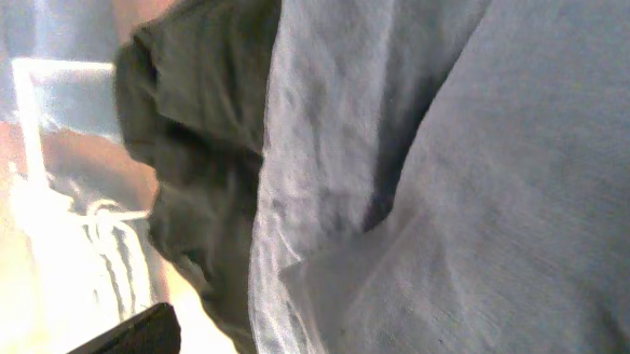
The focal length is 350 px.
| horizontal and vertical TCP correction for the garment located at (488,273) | 0.033 metres right, 0.022 metres up |
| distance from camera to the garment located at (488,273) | 0.078 metres |
